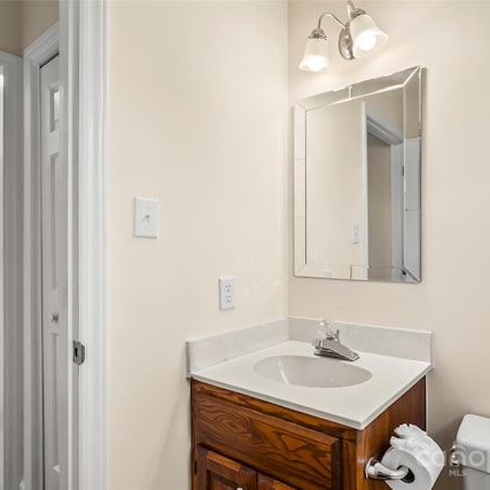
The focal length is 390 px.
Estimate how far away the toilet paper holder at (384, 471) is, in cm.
90.9
